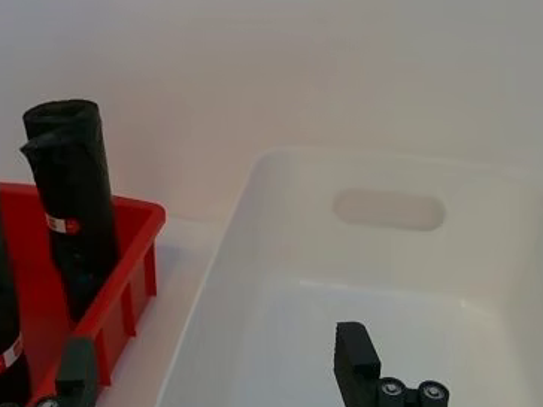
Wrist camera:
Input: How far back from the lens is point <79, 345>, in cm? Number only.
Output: 15.4
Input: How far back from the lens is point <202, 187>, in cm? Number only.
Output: 53.8
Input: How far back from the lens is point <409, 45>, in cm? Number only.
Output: 44.3
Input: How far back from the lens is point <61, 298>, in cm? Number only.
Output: 44.5
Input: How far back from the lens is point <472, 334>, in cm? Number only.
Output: 43.5
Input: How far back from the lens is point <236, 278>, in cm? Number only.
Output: 36.9
